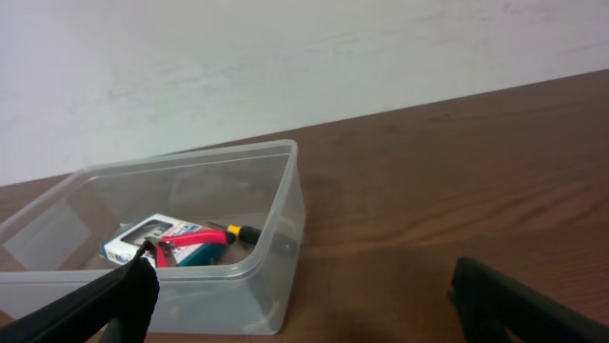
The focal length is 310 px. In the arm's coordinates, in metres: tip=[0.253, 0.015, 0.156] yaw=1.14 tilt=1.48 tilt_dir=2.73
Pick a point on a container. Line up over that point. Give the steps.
Container: pixel (226, 185)
Going straight down, the gripper lands: below the image
Offset right in the image ~ -0.133 m
Offset up in the image ~ 0.279 m
Image right, in the arm's axes = (cos(yaw), sin(yaw)) = (cos(1.14), sin(1.14)) = (0.418, 0.909)
Image up, in the arm's axes = (-sin(yaw), cos(yaw)) = (-0.909, 0.418)
Move = offset right * image right + offset up * image up = -0.133 * (0.418, 0.909) + 0.279 * (-0.909, 0.418) = (-0.309, -0.004) m
Target = tip + move = (0.253, 0.015) + (-0.309, -0.004) = (-0.056, 0.011) m
Distance to move = sqrt((-0.309)**2 + (-0.004)**2) = 0.309 m
Lined up to begin with (within 0.02 m)? 0.309 >= 0.02, so no
